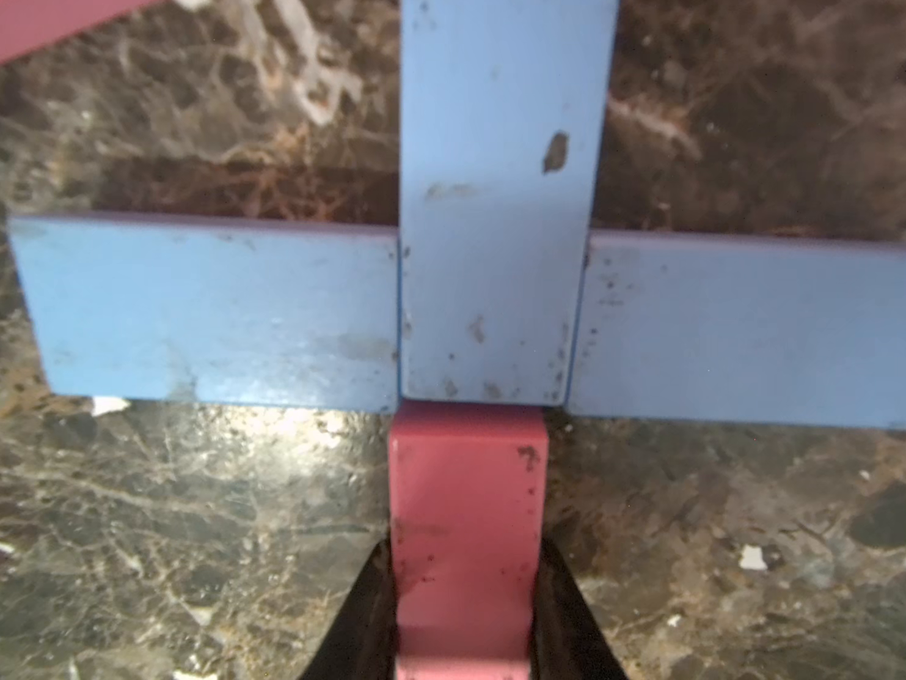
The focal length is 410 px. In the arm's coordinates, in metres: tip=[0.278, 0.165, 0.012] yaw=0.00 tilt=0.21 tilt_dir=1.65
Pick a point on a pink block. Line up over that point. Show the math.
Pink block: pixel (464, 485)
Going straight down, the gripper lands at: (461, 558)
Error right in the picture ≈ 0.000 m
Error up in the picture ≈ 0.029 m
Picture right, in the arm's axes = (cos(yaw), sin(yaw)) = (cos(0.00), sin(0.00)) = (1.000, 0.000)
Picture up, in the arm's axes = (-sin(yaw), cos(yaw)) = (0.000, 1.000)
Move = error right * picture right + error up * picture up = 0.000 * (1.000, 0.000) + 0.029 * (0.000, 1.000) = (0.000, 0.029) m
Goal = tip + move = (0.278, 0.165) + (0.000, 0.029) = (0.278, 0.194) m
Length of the move = sqrt(0.000^2 + 0.029^2) = 0.029 m
Lined up to begin with (within 0.02 m)? 0.029 >= 0.02, so no
